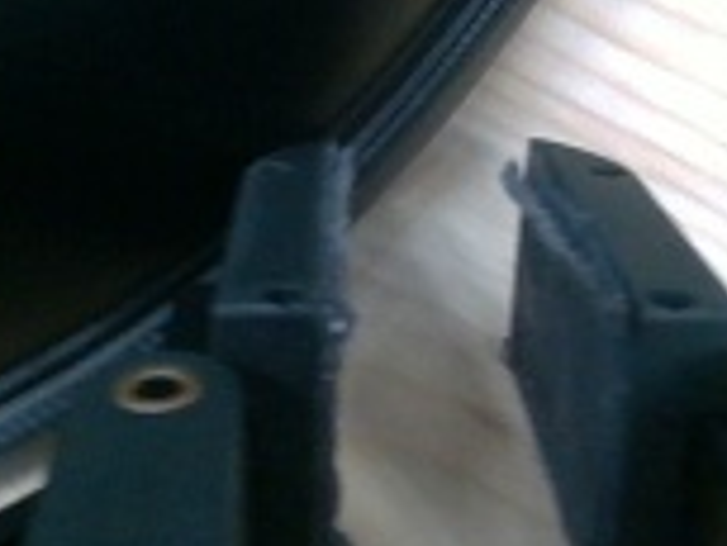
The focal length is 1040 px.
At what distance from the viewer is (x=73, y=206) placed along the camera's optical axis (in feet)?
0.296

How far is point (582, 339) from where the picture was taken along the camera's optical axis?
0.083 meters

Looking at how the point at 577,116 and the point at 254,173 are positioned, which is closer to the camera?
the point at 254,173

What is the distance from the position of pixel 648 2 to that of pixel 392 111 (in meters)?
0.055

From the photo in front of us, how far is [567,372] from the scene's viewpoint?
0.283 ft

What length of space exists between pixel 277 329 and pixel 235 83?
0.029 meters

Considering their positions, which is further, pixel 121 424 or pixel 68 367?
pixel 68 367

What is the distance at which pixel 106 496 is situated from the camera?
61 mm

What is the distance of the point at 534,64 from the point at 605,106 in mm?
11

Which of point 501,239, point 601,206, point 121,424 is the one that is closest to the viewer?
point 121,424

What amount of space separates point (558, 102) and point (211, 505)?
0.086 meters

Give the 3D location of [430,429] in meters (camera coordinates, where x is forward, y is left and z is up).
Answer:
(0.119, -0.007, -0.018)

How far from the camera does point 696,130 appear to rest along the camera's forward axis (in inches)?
5.20

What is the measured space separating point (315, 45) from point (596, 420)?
0.135 feet

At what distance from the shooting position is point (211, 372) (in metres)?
0.072

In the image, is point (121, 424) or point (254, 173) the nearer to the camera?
point (121, 424)

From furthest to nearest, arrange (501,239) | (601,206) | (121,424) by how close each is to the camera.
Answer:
(501,239)
(601,206)
(121,424)

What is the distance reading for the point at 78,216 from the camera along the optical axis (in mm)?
91

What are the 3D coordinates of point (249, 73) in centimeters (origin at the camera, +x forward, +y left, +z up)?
(9.2, 1.0, 1.8)

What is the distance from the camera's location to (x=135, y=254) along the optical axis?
0.309 ft

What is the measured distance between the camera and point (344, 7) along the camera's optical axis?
0.094 meters

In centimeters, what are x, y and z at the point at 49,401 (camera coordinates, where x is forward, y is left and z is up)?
(9.4, 2.9, -1.2)
